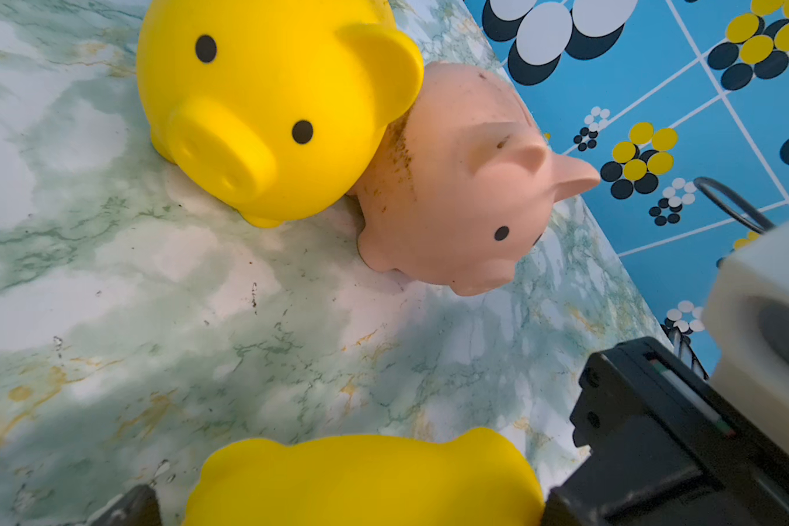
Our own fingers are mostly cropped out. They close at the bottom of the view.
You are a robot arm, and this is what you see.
The remaining forward travel before the fingers are even with the pink piggy bank @ (x=462, y=183) is 116 mm.
The planar move that aligns the end effector with the scuffed piggy bank @ (x=280, y=69) is 20 mm left and 89 mm up.
For the fingers to point right at the pink piggy bank @ (x=462, y=183), the wrist-cam view says move up.
